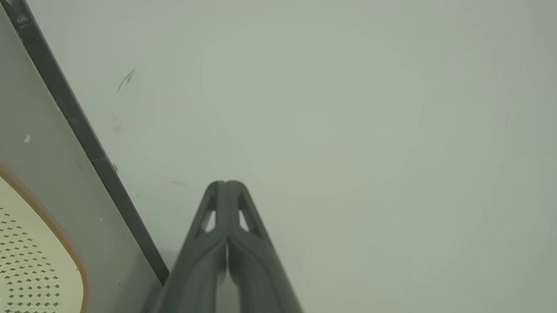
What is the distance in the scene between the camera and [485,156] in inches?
24.80

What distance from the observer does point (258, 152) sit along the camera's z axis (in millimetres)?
651

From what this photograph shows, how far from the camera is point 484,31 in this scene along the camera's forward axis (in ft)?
1.660

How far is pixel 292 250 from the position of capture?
804 mm

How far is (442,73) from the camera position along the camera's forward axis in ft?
1.792

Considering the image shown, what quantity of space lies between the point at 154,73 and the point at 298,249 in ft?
1.718

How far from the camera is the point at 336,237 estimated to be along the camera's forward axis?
0.772 m

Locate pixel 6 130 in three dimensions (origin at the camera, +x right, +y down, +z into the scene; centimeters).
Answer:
(-45.0, -4.3, 47.0)

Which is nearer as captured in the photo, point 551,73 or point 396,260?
point 551,73

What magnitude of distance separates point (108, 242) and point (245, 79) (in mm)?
493

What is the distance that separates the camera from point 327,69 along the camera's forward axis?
1.815 ft

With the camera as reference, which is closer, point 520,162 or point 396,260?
point 520,162

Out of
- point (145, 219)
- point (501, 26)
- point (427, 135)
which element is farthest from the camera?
point (145, 219)

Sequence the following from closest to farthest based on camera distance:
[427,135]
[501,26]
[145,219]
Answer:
[501,26] < [427,135] < [145,219]

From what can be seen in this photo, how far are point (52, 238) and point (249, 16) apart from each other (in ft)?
1.426

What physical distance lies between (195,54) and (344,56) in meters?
0.248

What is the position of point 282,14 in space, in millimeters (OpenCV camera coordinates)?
(6, -223, 503)

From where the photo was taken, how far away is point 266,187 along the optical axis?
69.9 centimetres

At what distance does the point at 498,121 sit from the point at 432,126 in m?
0.103

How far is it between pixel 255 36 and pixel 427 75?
28.4cm

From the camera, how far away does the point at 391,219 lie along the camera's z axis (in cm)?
73.0

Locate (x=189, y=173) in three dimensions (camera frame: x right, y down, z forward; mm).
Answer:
(-193, 37, 687)

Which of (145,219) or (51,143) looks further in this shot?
(145,219)
